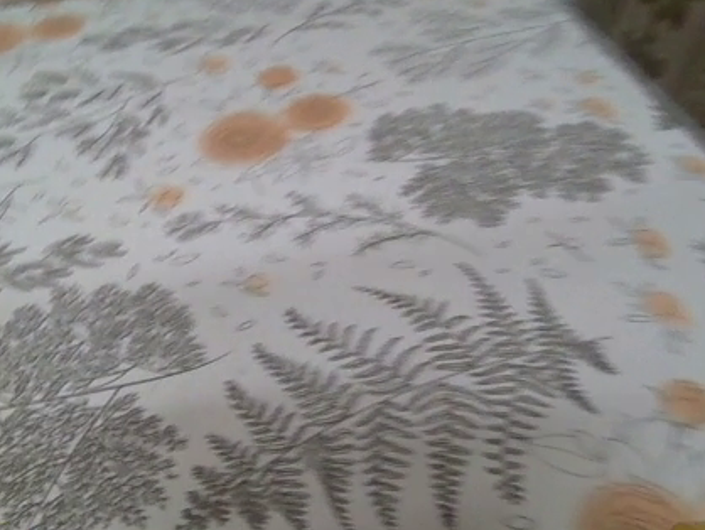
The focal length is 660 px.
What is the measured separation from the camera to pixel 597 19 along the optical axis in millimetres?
498

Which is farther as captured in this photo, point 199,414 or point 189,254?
point 189,254

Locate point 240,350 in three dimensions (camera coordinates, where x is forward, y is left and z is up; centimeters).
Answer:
(23.6, 4.1, -3.1)

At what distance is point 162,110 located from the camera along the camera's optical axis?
0.335m

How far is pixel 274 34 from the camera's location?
1.278 feet

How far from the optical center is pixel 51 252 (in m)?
0.266

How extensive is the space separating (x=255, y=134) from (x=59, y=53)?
0.138 m

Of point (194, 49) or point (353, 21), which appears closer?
point (194, 49)

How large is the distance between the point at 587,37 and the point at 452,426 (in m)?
0.278

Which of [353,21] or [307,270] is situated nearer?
[307,270]

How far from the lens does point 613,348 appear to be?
242 mm

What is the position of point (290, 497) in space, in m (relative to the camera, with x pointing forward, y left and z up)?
(0.199, 0.019, -0.072)

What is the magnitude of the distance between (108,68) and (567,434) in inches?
11.76

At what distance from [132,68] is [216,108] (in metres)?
0.063

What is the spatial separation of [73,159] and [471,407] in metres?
0.214

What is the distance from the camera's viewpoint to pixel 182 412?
218 millimetres

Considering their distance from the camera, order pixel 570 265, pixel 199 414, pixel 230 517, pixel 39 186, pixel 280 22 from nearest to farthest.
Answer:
pixel 230 517 → pixel 199 414 → pixel 570 265 → pixel 39 186 → pixel 280 22

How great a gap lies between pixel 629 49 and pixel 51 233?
396 millimetres

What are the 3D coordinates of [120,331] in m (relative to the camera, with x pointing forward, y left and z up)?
(0.240, 0.086, -0.025)

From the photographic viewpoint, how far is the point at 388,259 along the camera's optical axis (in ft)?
0.883

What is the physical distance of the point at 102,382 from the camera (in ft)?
0.737

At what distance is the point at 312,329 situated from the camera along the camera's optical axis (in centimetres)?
24.4

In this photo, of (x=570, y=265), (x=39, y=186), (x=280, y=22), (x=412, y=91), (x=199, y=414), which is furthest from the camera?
(x=280, y=22)
